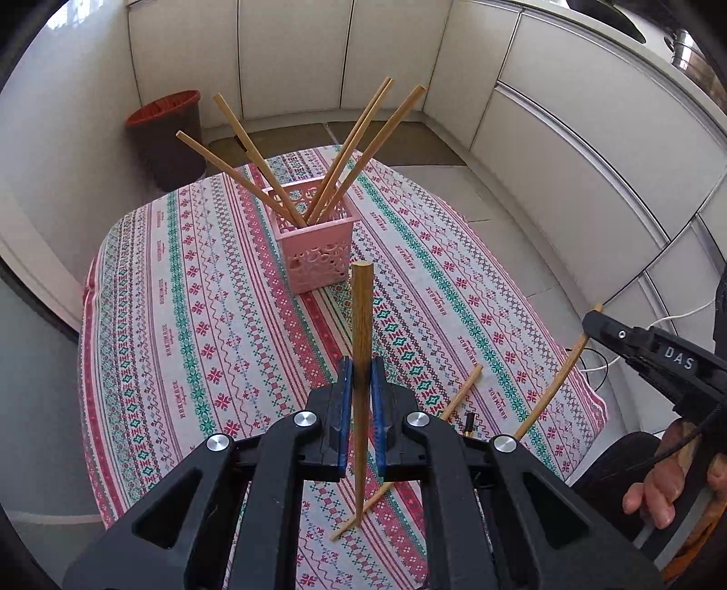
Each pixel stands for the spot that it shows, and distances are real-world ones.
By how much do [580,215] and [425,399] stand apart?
70.2 centimetres

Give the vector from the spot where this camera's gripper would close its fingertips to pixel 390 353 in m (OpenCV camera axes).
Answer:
(0.029, 0.024, 0.160)

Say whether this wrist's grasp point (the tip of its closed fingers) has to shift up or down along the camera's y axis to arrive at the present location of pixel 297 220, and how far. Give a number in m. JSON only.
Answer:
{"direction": "up", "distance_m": 0.111}

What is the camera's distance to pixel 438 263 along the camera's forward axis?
1.191ft

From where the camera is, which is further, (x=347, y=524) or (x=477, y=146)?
(x=477, y=146)

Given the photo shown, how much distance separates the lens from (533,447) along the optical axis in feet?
0.808

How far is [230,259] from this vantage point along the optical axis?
1.073 ft

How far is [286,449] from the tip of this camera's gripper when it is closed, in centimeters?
7.1

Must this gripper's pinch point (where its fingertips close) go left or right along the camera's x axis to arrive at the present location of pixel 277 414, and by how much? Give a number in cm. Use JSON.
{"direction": "left", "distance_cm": 8.2}

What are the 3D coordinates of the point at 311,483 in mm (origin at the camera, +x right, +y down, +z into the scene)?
(-48, 170, 213)

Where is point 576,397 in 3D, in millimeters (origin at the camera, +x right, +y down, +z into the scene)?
(287, 135, 280)

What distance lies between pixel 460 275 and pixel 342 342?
0.599 feet

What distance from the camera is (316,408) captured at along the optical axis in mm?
85

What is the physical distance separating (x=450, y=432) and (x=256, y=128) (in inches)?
48.67

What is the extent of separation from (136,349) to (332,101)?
1.129 m

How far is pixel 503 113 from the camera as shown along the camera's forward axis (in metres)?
0.698

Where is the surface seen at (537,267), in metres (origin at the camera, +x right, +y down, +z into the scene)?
(0.556, -0.097, 0.770)

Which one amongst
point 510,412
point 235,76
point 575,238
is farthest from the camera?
point 235,76

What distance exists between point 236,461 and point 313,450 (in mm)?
22

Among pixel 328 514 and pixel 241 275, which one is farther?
pixel 241 275

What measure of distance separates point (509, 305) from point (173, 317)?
1.398 feet

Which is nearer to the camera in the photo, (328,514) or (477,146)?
(328,514)

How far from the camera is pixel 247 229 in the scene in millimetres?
353

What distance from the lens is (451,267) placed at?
36.3cm

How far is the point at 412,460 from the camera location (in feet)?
0.210

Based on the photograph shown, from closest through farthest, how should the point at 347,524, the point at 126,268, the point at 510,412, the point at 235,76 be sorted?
1. the point at 347,524
2. the point at 510,412
3. the point at 126,268
4. the point at 235,76

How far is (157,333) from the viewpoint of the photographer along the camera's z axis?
26.2cm
